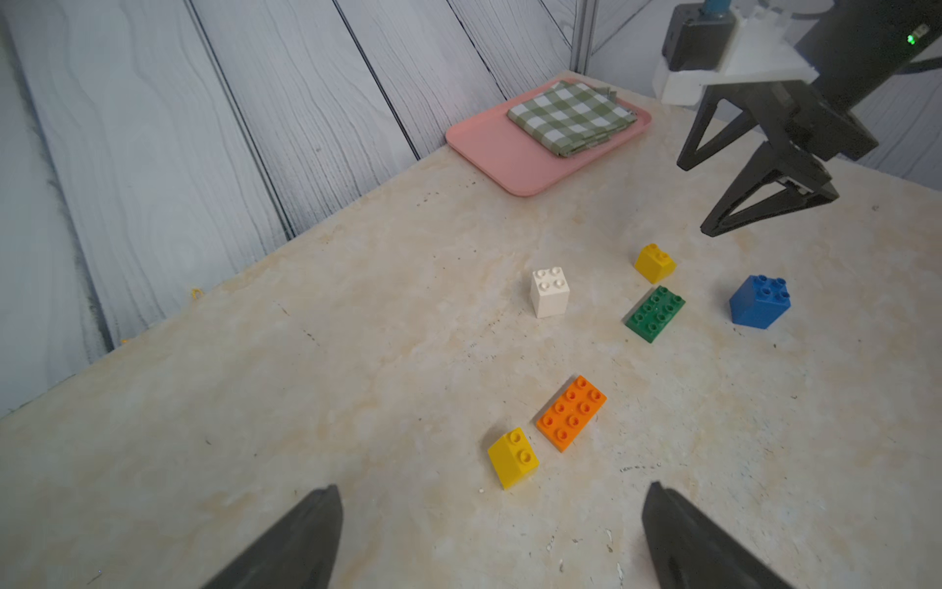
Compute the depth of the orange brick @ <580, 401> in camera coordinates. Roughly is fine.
30 centimetres from the camera.
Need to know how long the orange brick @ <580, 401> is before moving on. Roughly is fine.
I make the orange brick @ <580, 401> about 6 centimetres.
